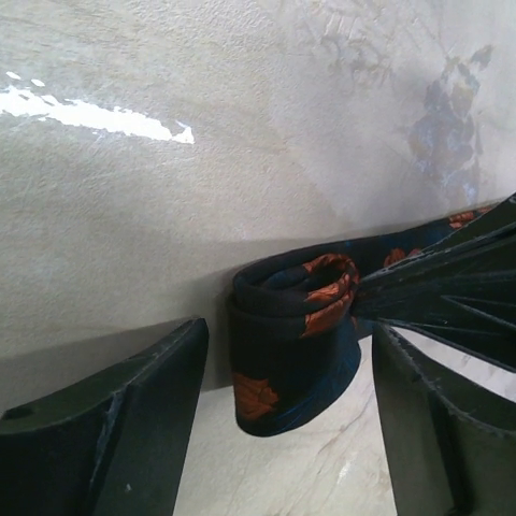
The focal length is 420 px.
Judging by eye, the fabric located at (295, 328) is 5.5 inches from the camera.
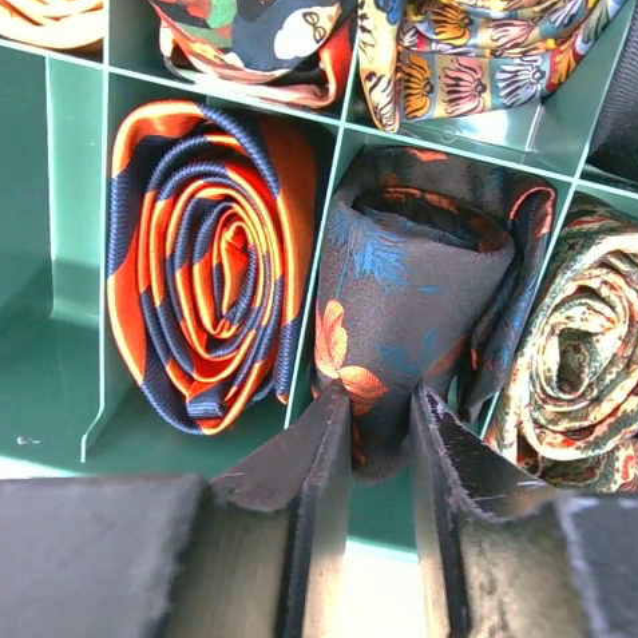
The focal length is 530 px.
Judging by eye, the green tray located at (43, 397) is 7.0 inches from the camera.
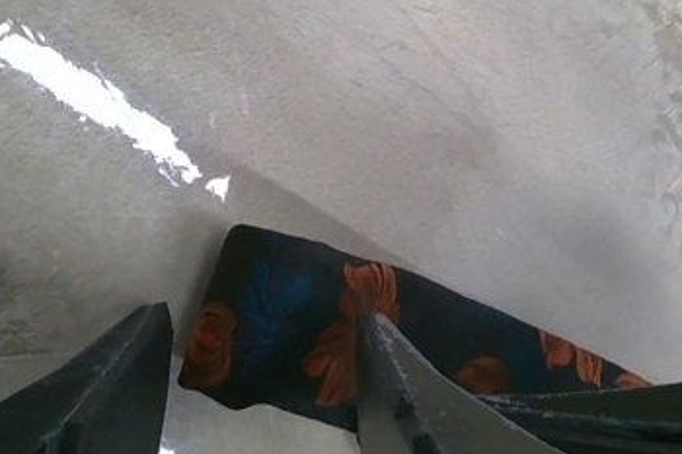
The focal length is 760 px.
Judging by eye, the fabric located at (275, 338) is 6.6 inches from the camera.
